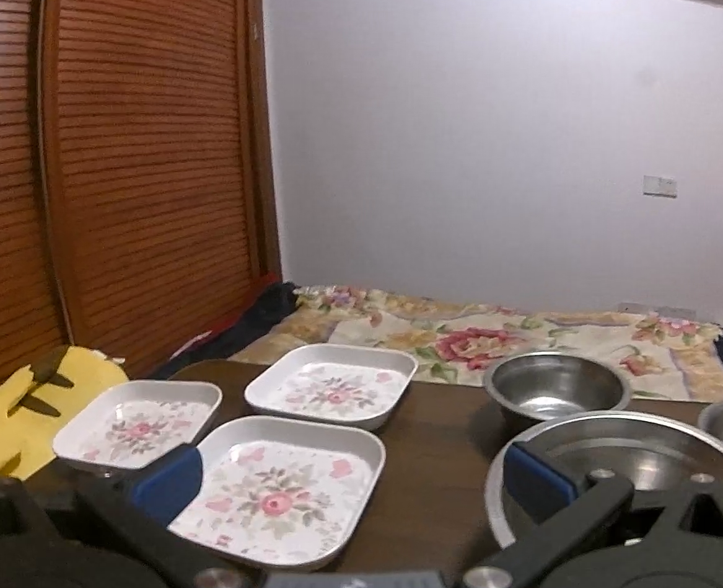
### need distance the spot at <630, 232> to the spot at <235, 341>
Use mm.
1711 mm.

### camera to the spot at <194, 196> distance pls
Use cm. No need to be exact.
114 cm.

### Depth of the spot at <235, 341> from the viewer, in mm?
1142 mm.

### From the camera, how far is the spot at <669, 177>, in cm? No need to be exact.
166 cm.

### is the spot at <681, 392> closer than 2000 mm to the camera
Yes.

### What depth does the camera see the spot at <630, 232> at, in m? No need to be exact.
1.80 m.

